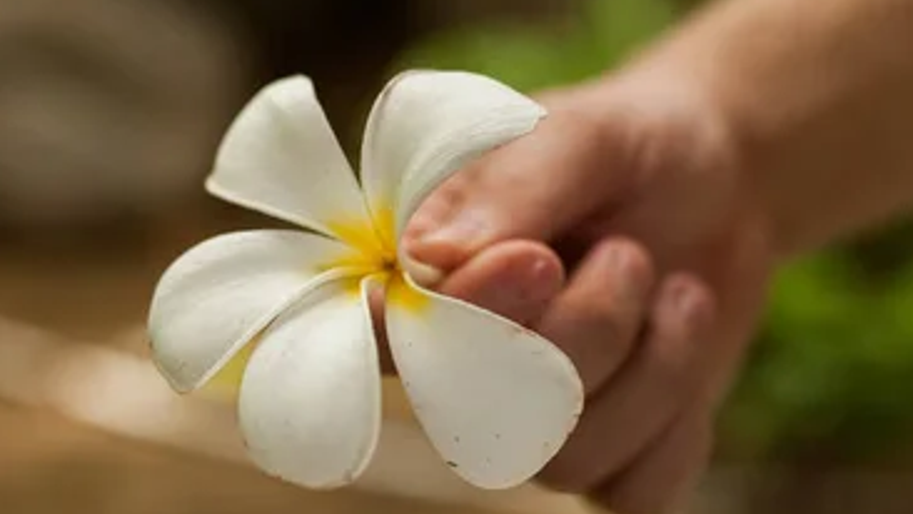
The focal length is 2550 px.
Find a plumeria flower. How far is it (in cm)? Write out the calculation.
Position in the image: (338, 280)
Opposite edges: (263, 91), (477, 485)
Apparent size = √((477 - 263)² + (485 - 91)²) = 448 px
Actual size ≈ 7.9 cm
Depth = focal length · actual size / apparent size = 2550 · 7.9 / 448 = 45.0 cm
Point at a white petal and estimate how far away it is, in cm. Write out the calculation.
Position in the image: (233, 295)
Opposite edges: (153, 350), (328, 238)
Apparent size = √((328 - 153)² + (350 - 238)²) = 208 px
Actual size ≈ 3.7 cm
Depth = focal length · actual size / apparent size = 2550 · 3.7 / 208 = 45.4 cm
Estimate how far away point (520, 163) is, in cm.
52.1
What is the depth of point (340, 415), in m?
0.435
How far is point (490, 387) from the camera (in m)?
0.436
